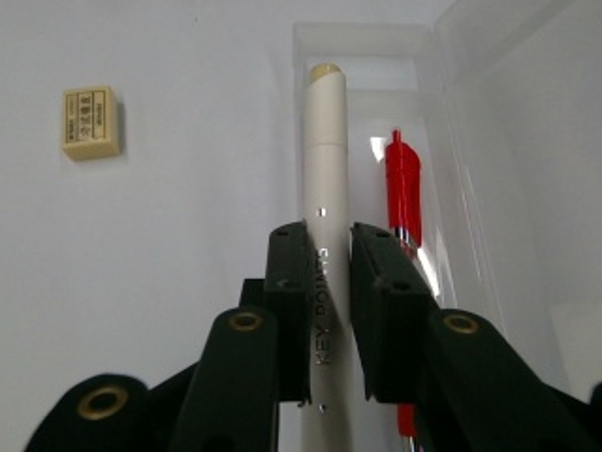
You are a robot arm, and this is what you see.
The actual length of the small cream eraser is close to 3.4cm.
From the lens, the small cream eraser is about 18.5cm away.
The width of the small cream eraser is 2.4cm.
